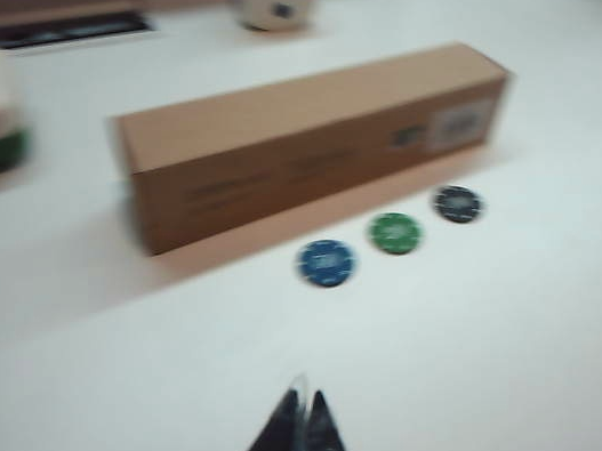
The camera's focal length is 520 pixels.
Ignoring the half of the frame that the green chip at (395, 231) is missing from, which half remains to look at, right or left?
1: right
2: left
1
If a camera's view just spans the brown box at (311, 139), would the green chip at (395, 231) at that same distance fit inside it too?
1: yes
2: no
1
